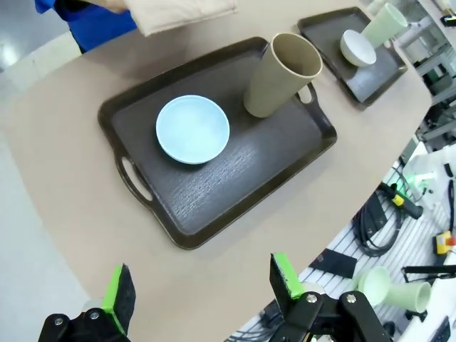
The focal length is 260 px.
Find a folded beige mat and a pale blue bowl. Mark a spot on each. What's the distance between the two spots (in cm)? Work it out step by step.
Folded beige mat: pixel (182, 13), depth ≈ 32.7 cm
Pale blue bowl: pixel (192, 129), depth ≈ 41.8 cm
Gap in the image plane ≈ 16.3 cm
Depth gap = 41.8 − 32.7 = 9.1 cm
Straight-line distance = √(gap in the image plane² + depth gap²) = √(16.3² + 9.1²) = 18.7 cm
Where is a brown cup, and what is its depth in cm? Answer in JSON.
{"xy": [281, 74], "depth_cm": 34.2}
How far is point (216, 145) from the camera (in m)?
0.415
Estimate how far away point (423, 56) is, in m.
2.428
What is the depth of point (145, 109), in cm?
43.7
